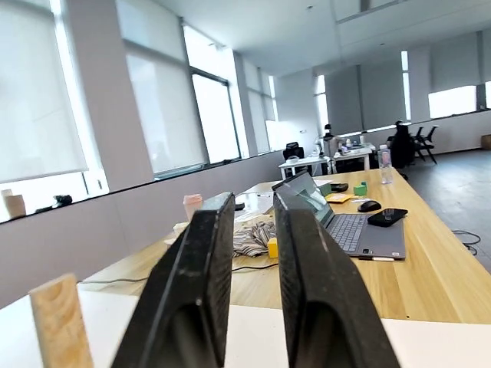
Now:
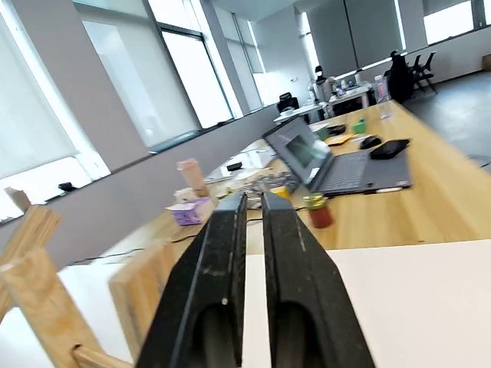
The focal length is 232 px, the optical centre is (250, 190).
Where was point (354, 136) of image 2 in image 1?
[354, 197]
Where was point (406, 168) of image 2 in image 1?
[402, 239]
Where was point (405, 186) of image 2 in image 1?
[398, 258]
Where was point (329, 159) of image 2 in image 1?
[328, 217]
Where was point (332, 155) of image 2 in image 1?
[332, 213]
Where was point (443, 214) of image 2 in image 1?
[431, 293]
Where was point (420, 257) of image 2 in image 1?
[406, 335]
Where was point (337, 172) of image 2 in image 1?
[334, 231]
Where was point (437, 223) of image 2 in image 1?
[425, 301]
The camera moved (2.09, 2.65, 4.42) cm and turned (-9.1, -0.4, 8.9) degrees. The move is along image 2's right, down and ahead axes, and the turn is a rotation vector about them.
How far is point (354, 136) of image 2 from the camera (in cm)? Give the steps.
Same point in image 1: (354, 197)
Lens distortion: small
Corrected for the turn = (354, 197) rotated by (9.1, 0.4, -8.9) degrees = (354, 143)
Parallax in y = 143 - 136 = 7 px, too small to triangulate
Depth ≈ 121.1 cm
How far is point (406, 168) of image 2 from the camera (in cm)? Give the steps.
Same point in image 1: (402, 239)
Lens distortion: small
Corrected for the turn = (402, 239) rotated by (9.1, 0.4, -8.9) degrees = (405, 178)
Parallax in y = 178 - 168 = 10 px
Pixels from centre = 178 - 190 = -12 px
Depth = (focal length · move down - pixels from centre · move ahead) / parallax = (232 · 2.65 - (-12) · 4.42) / 10 = (614.8 - (-53.04)) / 10 = 667.84 / 10 = 66.8 cm
